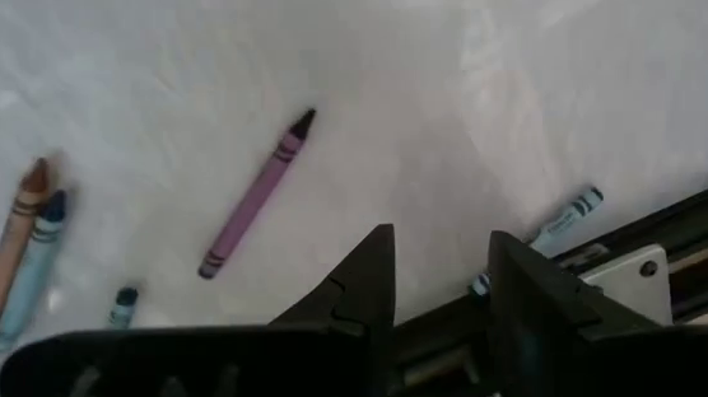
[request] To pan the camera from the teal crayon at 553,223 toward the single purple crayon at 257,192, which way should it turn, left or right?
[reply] left
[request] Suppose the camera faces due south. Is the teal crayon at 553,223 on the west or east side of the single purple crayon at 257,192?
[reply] west
